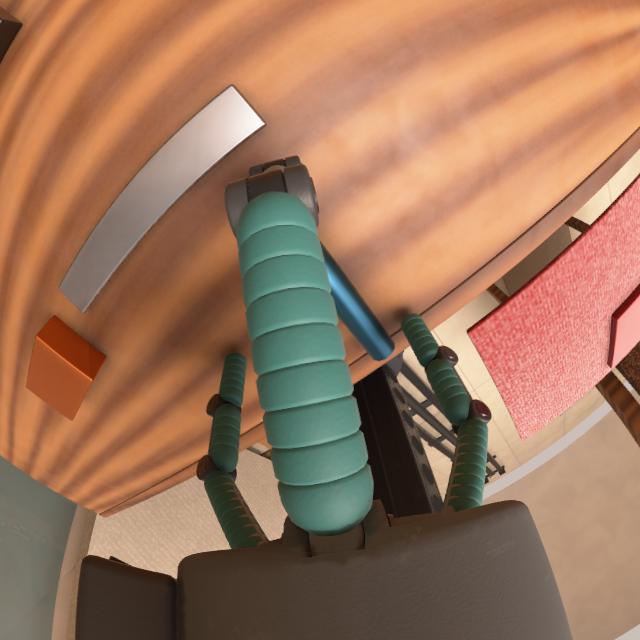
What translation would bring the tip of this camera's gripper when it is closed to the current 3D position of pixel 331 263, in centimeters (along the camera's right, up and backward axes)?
(1.1, 1.8, 1.5)

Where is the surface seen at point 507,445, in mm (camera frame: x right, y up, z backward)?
(1616, -1082, -2030)

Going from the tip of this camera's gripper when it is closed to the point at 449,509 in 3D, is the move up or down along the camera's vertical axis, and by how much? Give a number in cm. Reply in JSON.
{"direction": "down", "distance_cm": 8.2}

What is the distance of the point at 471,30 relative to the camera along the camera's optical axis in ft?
0.313

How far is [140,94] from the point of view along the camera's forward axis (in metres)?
0.105

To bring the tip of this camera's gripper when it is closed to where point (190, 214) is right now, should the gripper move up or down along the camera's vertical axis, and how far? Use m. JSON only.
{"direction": "up", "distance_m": 0.047}

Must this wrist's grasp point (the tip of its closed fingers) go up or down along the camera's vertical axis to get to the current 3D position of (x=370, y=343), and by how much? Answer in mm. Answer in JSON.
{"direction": "down", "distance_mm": 28}

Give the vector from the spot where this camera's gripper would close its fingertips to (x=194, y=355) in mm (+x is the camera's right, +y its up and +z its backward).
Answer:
(-89, -40, -31)

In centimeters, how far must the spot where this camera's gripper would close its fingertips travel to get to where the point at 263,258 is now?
12.8

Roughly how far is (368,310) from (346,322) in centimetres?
1.6

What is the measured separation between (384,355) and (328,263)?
0.078 meters

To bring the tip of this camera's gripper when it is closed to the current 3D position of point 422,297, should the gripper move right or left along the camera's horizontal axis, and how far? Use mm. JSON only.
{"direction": "right", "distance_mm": 76}

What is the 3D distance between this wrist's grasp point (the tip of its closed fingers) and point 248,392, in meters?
0.108

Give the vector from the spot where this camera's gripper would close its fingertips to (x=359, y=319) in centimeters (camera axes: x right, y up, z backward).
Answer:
(2.9, -1.3, -0.3)

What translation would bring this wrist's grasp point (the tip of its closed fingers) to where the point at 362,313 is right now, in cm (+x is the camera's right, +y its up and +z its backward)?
(3.1, -0.9, -0.2)

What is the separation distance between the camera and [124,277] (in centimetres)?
16.5

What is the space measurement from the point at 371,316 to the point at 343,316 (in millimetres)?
19

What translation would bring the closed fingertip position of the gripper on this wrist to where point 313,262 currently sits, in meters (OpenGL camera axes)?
(0.004, -0.003, 0.127)

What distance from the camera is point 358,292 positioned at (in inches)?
7.02

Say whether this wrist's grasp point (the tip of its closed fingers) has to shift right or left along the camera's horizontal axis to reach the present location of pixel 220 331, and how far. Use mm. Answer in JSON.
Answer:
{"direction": "left", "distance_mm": 64}
